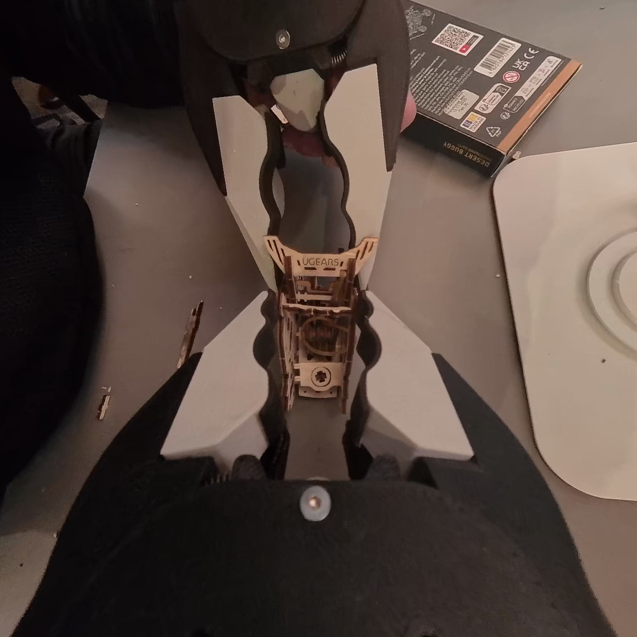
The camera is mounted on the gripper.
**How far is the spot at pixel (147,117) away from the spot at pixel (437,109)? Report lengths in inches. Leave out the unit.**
12.0

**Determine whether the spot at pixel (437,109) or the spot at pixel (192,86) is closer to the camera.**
spot at pixel (192,86)

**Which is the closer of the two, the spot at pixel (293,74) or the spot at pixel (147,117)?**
spot at pixel (293,74)

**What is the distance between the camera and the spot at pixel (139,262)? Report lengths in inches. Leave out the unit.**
9.9

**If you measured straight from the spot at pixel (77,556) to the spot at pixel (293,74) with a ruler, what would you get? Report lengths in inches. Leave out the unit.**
7.0

